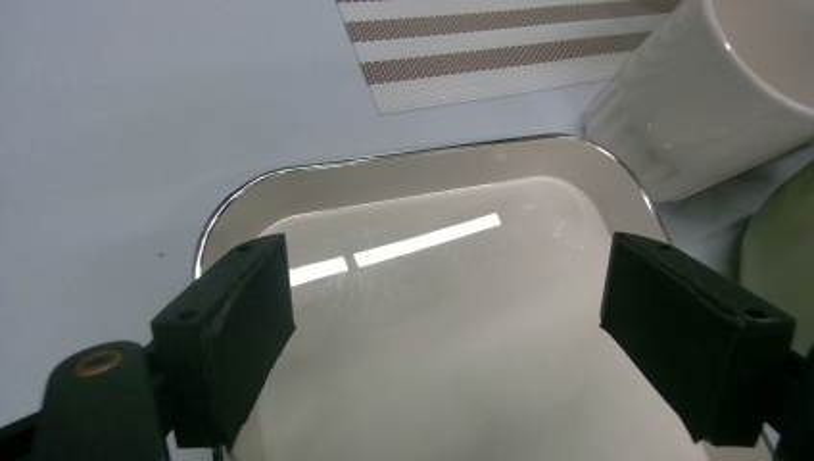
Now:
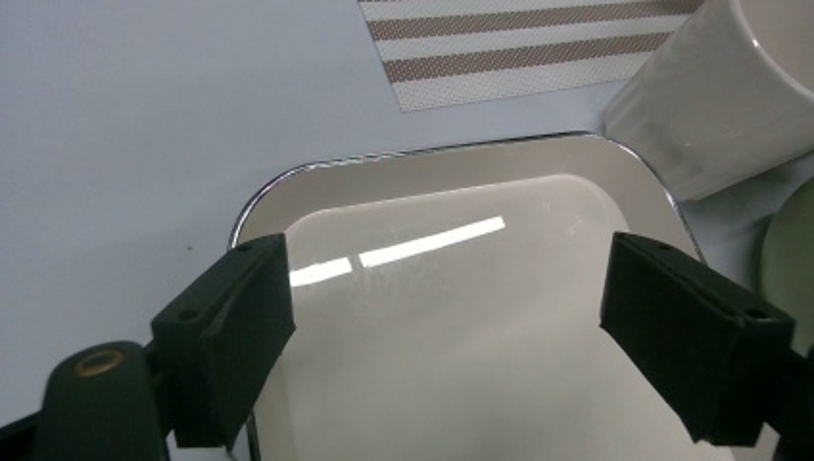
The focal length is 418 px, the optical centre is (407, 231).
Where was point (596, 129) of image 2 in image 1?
[576, 131]
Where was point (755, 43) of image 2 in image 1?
[727, 45]
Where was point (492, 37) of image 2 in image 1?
[472, 38]
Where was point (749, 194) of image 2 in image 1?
[729, 195]
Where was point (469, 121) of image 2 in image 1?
[448, 123]
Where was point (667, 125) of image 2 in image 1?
[645, 127]
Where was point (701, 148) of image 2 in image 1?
[679, 150]
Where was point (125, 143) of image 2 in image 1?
[95, 147]
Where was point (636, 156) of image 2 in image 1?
[613, 158]
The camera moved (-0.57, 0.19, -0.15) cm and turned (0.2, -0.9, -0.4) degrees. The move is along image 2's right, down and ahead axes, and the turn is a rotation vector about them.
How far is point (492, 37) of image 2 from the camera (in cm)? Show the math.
Same point in image 1: (472, 38)
Lens distortion: small
Corrected for the turn = (472, 38) rotated by (-0.2, 0.9, 0.4) degrees = (480, 40)
Shift in x = 480 − 492 = -12 px
Pixels from centre = 480 − 407 = 73 px
Depth = (focal length × move right − pixels from centre × move ahead) ÷ shift = (418 × (-0.57) − 73 × (-0.15)) ÷ (-12) = (-238.26 − (-10.95)) ÷ (-12) = -227.31 ÷ (-12) = 18.9 cm
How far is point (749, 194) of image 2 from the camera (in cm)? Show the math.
Same point in image 1: (729, 195)
Lens distortion: small
Corrected for the turn = (729, 195) rotated by (-0.2, 0.9, 0.4) degrees = (740, 198)
Shift in x = 740 − 749 = -9 px, too small to triangulate
Depth ≈ 19.6 cm
